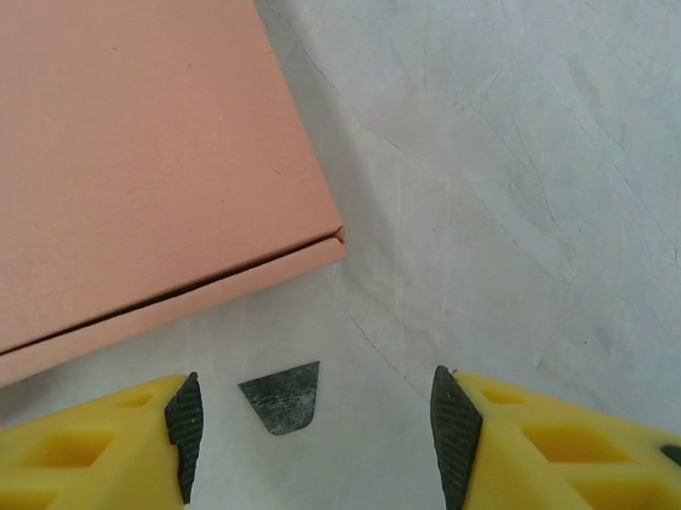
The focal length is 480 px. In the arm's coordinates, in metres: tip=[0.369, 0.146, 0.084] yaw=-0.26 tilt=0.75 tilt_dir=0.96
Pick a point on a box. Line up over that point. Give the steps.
Box: at (126, 182)
Spot straight below the gripper: (252, 374)
Offset right in the picture ~ -0.042 m
Offset up in the picture ~ 0.052 m
Picture right, in the arm's axes = (cos(yaw), sin(yaw)) = (cos(-0.26), sin(-0.26)) = (0.966, -0.257)
Picture up, in the arm's axes = (-sin(yaw), cos(yaw)) = (0.257, 0.966)
Move = offset right * picture right + offset up * picture up = -0.042 * (0.966, -0.257) + 0.052 * (0.257, 0.966) = (-0.027, 0.061) m
Target = tip + move = (0.369, 0.146) + (-0.027, 0.061) = (0.342, 0.207) m
Length of the move = sqrt((-0.027)**2 + 0.061**2) = 0.067 m
Lined up to begin with (within 0.02 m)? 0.067 >= 0.02, so no
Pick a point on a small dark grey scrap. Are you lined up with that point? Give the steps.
Small dark grey scrap: at (282, 397)
Spot straight below the gripper: (252, 374)
Offset right in the picture ~ 0.010 m
Offset up in the picture ~ -0.008 m
Picture right, in the arm's axes = (cos(yaw), sin(yaw)) = (cos(-0.26), sin(-0.26)) = (0.966, -0.257)
Picture up, in the arm's axes = (-sin(yaw), cos(yaw)) = (0.257, 0.966)
Move = offset right * picture right + offset up * picture up = 0.010 * (0.966, -0.257) + (-0.008) * (0.257, 0.966) = (0.008, -0.010) m
Target = tip + move = (0.369, 0.146) + (0.008, -0.010) = (0.377, 0.136) m
Length of the move = sqrt(0.008**2 + (-0.010)**2) = 0.013 m
Lined up (within 0.02 m)? 0.013 < 0.02, so yes
